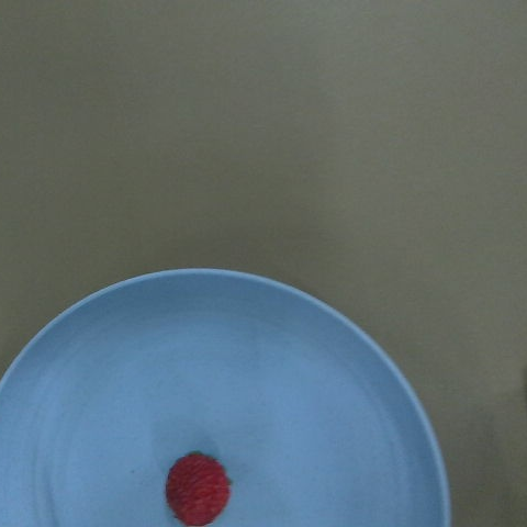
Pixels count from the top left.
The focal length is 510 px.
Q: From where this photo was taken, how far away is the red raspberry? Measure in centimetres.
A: 24.7
